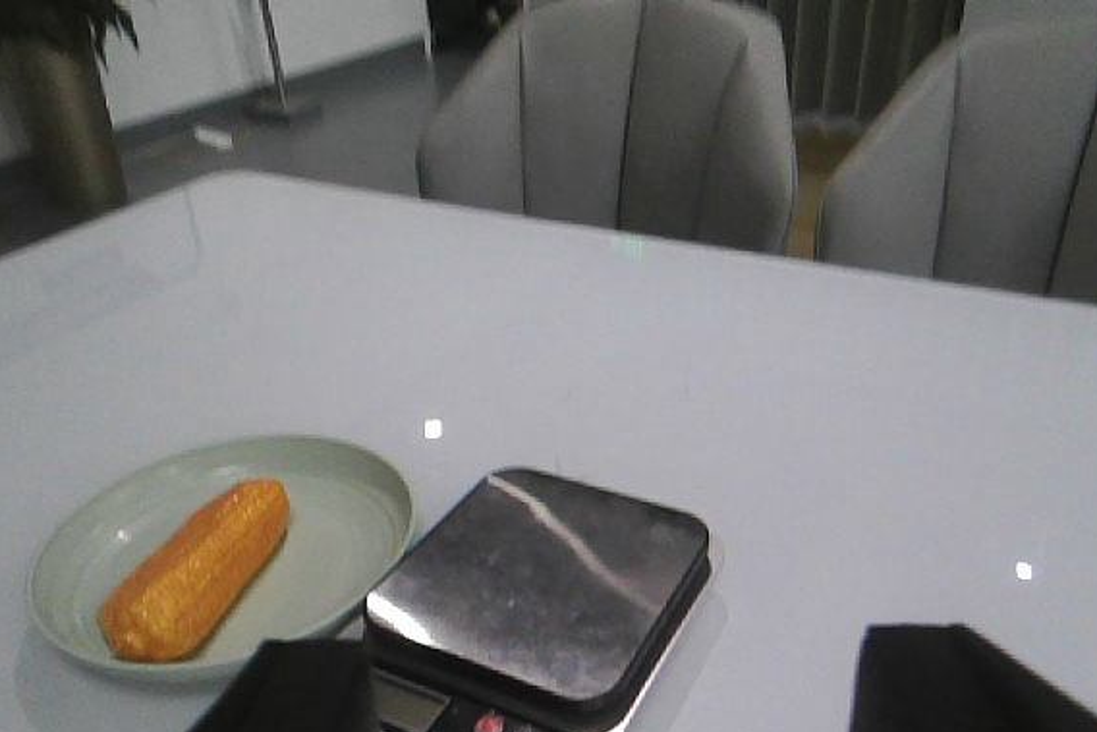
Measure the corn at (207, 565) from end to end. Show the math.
Physical span ≈ 12.7 cm
Edges: (117, 656), (285, 488)
Apparent span = √((285 - 117)² + (656 - 488)²) = 238 px
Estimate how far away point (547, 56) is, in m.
1.22
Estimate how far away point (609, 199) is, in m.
1.27
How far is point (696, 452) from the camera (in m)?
0.63
